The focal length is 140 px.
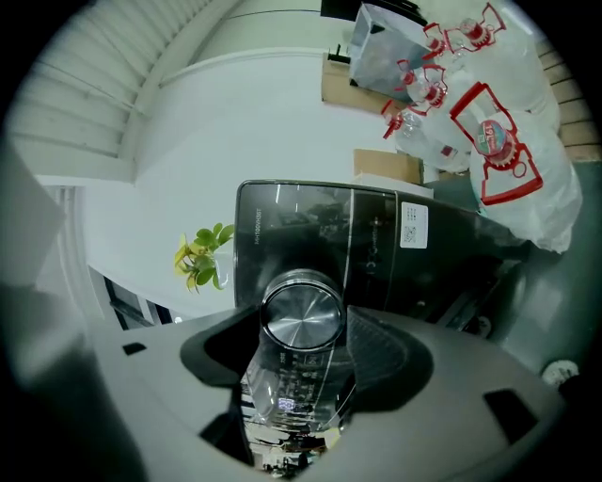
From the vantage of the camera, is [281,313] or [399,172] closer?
[281,313]

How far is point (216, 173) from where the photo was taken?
0.83 m

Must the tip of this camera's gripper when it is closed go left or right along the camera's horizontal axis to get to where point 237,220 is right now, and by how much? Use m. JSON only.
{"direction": "left", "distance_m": 0.046}

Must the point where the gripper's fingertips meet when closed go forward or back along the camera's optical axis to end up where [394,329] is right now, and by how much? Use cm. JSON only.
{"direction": "back", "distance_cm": 5.8}

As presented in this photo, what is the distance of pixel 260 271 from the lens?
0.12 metres

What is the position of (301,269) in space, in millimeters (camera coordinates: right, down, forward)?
(1, 25, 112)

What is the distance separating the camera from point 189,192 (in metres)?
0.85

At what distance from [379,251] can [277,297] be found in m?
0.09

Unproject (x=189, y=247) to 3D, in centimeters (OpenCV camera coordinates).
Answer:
(-16.9, 1.3, 18.5)

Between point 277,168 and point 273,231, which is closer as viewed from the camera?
point 273,231

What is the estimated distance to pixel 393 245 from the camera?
0.11 m

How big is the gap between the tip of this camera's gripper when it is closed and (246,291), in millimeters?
42

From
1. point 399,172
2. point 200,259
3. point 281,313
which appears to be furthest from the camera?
point 399,172

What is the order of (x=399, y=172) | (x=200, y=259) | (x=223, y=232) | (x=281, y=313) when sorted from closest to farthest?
(x=281, y=313)
(x=200, y=259)
(x=223, y=232)
(x=399, y=172)

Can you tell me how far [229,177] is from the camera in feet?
2.76

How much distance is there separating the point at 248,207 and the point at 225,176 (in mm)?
943

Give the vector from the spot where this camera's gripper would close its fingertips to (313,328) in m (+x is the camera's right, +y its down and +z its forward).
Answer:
(0.017, 0.012, -0.013)

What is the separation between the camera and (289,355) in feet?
0.39

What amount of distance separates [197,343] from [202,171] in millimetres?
1143

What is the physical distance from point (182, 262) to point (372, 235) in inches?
10.15

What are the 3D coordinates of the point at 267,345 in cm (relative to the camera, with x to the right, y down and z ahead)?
(-3.2, 10.6, 11.9)

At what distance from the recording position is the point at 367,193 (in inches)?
4.14

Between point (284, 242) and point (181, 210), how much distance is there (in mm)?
1173

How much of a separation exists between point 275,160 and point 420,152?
844 millimetres

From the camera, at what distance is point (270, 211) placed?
0.11m

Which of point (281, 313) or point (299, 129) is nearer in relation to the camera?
point (281, 313)

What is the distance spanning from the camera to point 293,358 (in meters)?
0.12
